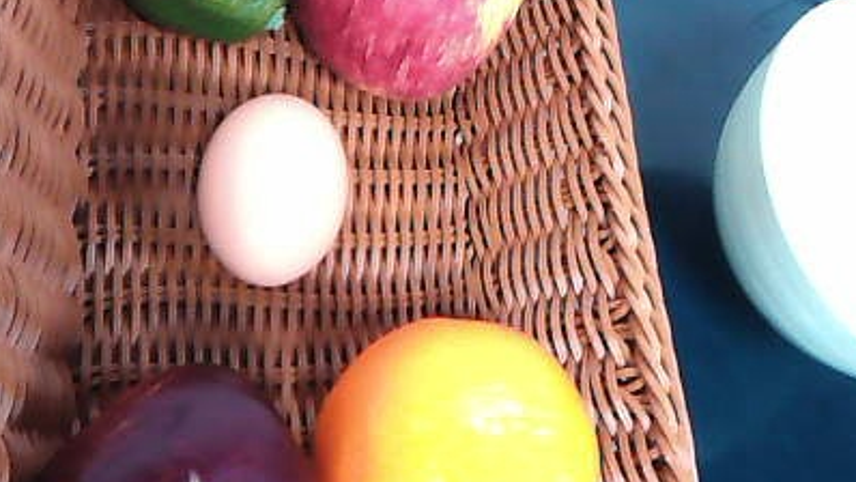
Prompt: Is the tan oval egg under 7.1 centimetres across? (Y/N)
Response: Y.

Prompt: For the tan oval egg to end up horizontally centred in the image, which way sideways does it need to move?
Response: Right.

